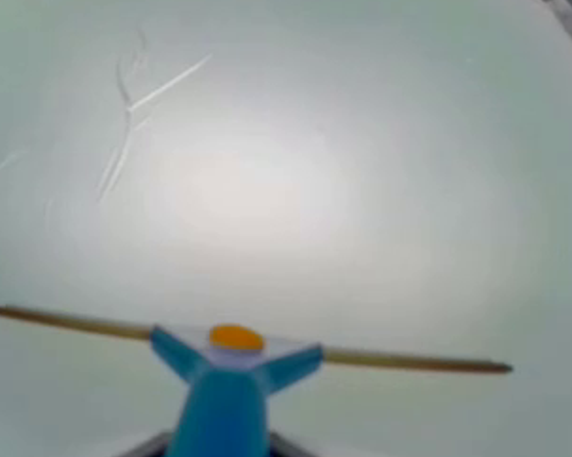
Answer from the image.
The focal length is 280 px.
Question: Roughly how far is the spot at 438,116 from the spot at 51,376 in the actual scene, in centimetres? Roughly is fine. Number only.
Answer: 37

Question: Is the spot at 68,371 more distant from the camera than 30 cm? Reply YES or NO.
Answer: NO

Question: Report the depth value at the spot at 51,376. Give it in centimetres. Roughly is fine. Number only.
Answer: 12

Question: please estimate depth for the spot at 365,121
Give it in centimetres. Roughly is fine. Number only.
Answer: 23

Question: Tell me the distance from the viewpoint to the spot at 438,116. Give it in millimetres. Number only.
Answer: 254

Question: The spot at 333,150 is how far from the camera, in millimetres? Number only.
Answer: 218

